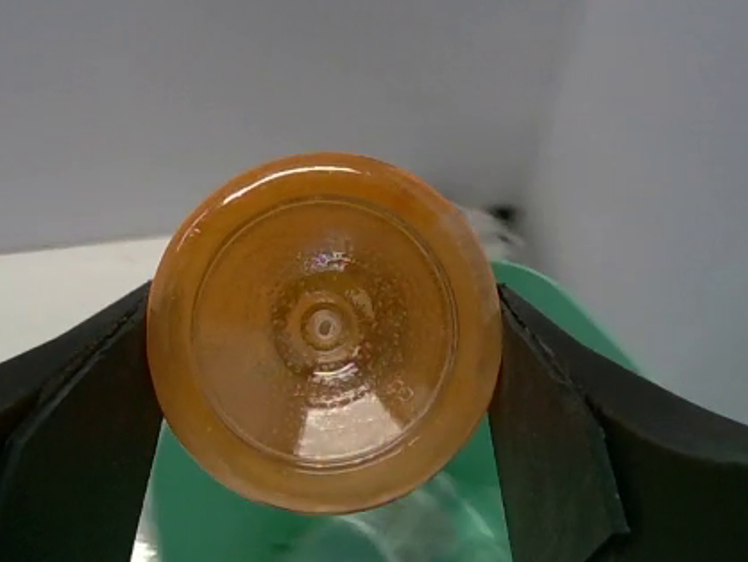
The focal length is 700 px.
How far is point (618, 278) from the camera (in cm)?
52.8
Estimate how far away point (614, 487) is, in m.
0.070
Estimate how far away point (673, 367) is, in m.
0.461
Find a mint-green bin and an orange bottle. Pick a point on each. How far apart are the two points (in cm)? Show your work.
Mint-green bin: at (221, 537), depth ≈ 33.8 cm
Orange bottle: at (324, 314), depth ≈ 12.2 cm
Offset in the image plane ≈ 15.0 cm
Depth offset = 33.8 - 12.2 = 21.6 cm
Total distance = sqrt(offset in the image plane^2 + depth offset^2) = sqrt(15.0^2 + 21.6^2) = 26.3 cm
